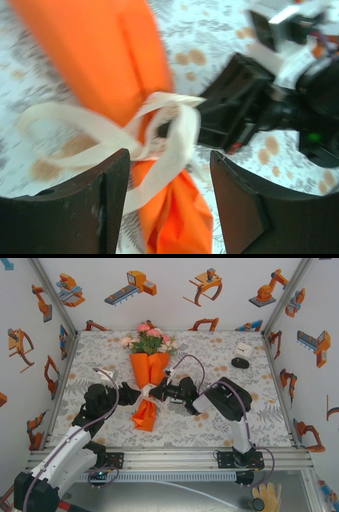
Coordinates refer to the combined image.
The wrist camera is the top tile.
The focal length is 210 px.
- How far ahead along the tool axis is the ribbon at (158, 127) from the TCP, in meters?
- 0.066 meters.
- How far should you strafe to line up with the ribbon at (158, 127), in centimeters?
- Left by 1.2 centimeters.
